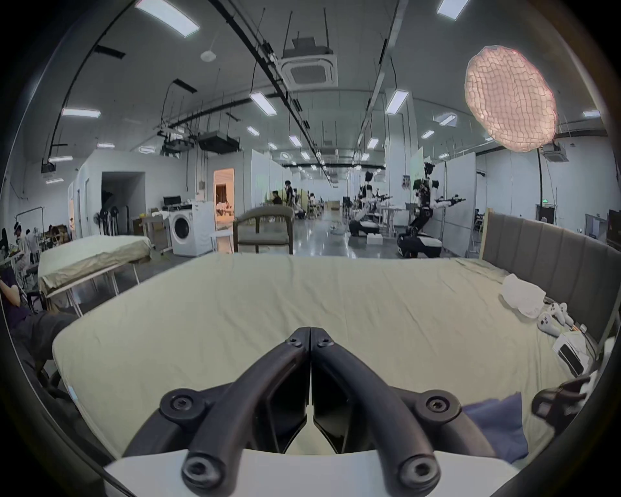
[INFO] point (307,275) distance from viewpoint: 80 centimeters.
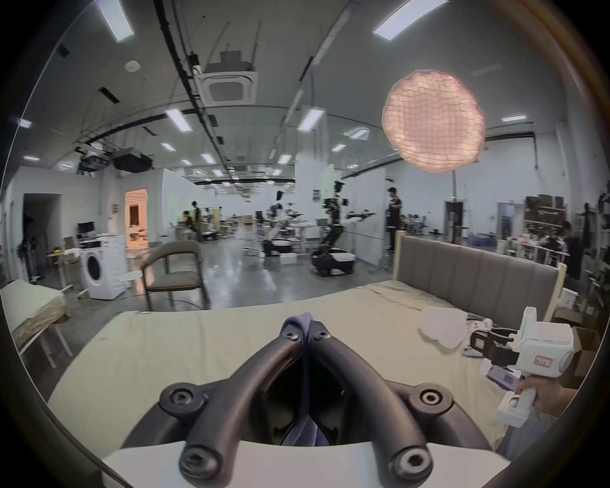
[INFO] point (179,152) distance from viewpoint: 591 centimeters.
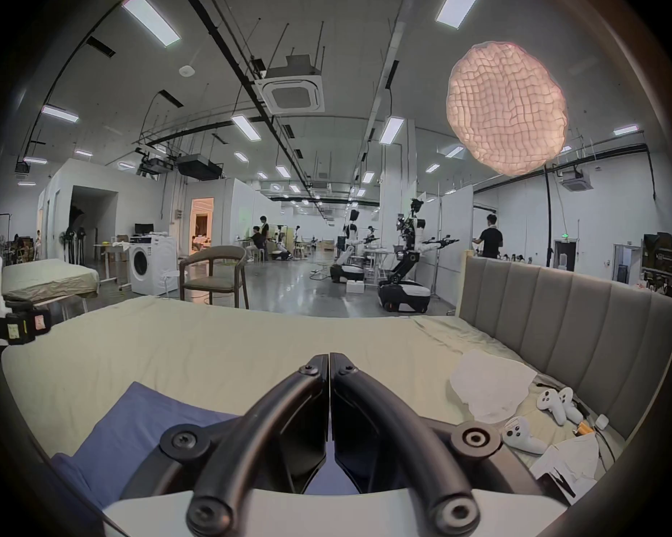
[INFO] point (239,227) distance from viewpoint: 690 centimeters.
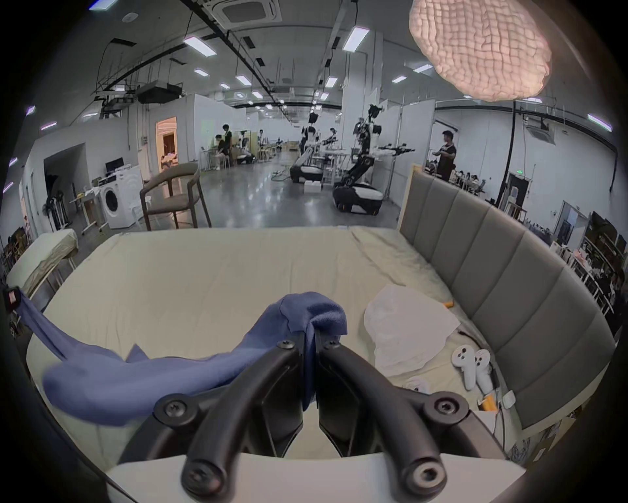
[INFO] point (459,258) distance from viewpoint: 55 centimeters.
